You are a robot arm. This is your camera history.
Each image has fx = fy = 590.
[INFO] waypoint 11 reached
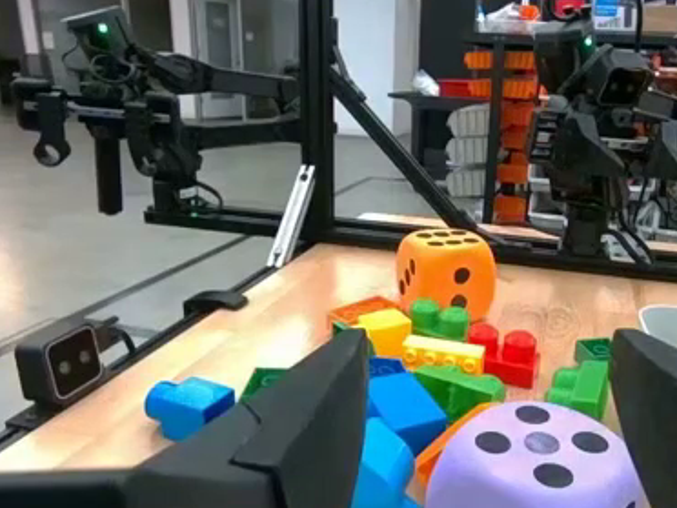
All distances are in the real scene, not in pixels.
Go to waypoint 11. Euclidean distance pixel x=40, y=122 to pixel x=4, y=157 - 523 centimetres
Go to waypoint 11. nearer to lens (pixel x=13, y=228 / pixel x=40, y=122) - pixel x=40, y=122
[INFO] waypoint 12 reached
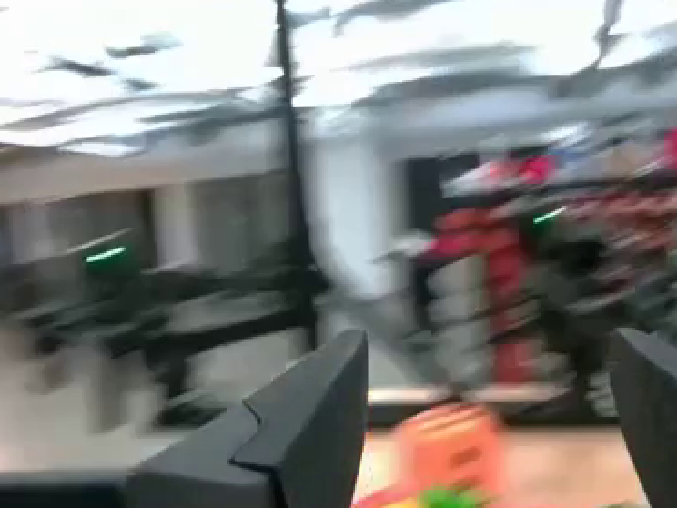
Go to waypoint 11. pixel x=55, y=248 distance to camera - 357 centimetres
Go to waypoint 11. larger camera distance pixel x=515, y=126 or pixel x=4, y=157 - pixel x=4, y=157
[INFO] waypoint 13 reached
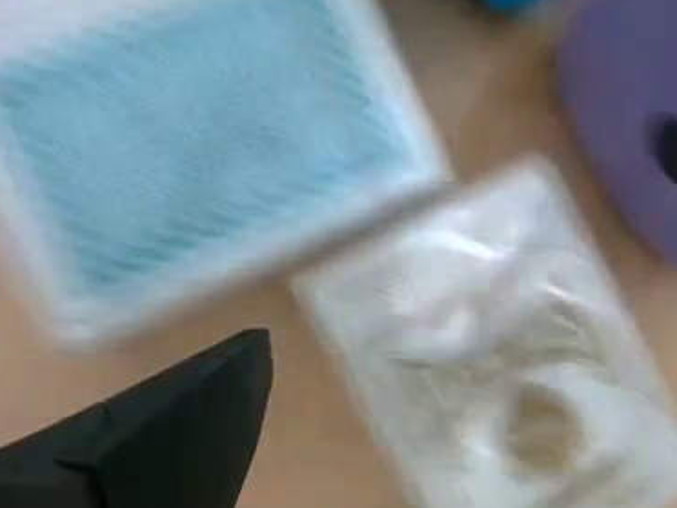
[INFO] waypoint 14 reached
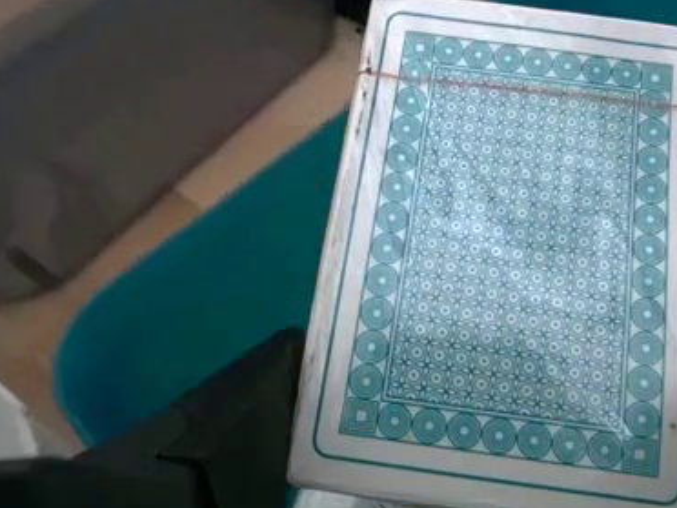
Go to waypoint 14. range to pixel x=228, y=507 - 7 centimetres
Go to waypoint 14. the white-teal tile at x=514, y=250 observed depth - 9 centimetres
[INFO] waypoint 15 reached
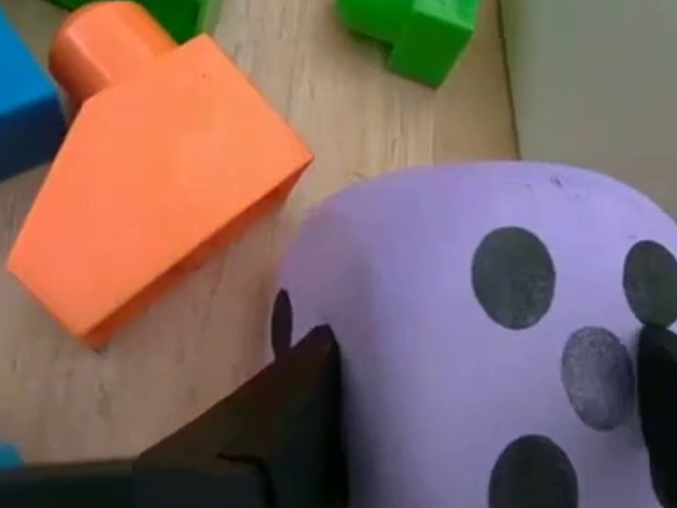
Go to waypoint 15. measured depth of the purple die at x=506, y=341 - 9 centimetres
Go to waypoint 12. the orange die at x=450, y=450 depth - 55 centimetres
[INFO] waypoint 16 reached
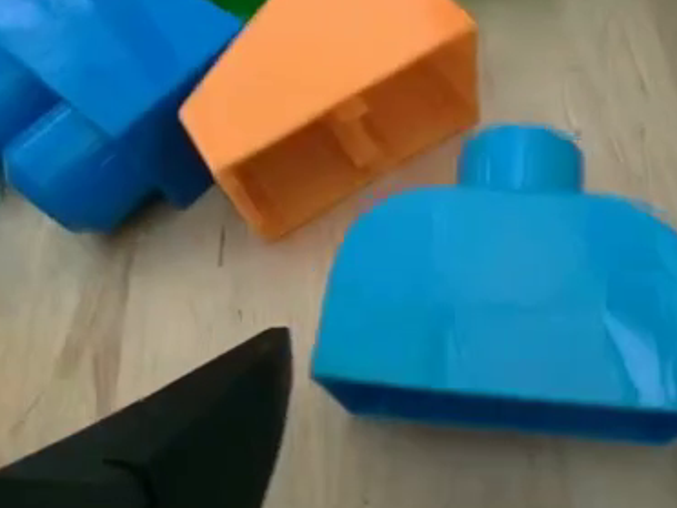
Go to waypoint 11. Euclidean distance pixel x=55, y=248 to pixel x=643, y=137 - 354 centimetres
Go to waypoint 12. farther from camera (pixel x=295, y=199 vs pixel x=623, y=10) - pixel x=623, y=10
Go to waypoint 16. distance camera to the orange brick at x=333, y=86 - 12 centimetres
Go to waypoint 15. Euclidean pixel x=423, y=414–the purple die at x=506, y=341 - 2 centimetres
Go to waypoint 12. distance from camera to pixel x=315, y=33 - 419 centimetres
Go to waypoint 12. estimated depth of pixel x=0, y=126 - 505 centimetres
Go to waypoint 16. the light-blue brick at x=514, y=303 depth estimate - 8 centimetres
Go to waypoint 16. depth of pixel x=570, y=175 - 10 centimetres
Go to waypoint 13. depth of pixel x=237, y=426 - 10 centimetres
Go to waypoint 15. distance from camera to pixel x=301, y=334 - 11 centimetres
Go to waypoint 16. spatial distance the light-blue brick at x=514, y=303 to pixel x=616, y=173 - 7 centimetres
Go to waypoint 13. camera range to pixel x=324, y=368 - 15 centimetres
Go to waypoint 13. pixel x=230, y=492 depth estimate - 9 centimetres
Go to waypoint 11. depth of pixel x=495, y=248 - 75 centimetres
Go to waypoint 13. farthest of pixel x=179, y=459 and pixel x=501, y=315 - pixel x=501, y=315
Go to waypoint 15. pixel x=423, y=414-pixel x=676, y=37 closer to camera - pixel x=423, y=414
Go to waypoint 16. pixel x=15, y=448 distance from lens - 14 centimetres
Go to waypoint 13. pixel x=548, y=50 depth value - 16 centimetres
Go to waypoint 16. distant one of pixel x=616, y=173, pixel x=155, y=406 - pixel x=616, y=173
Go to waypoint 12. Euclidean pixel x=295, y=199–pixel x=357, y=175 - 406 centimetres
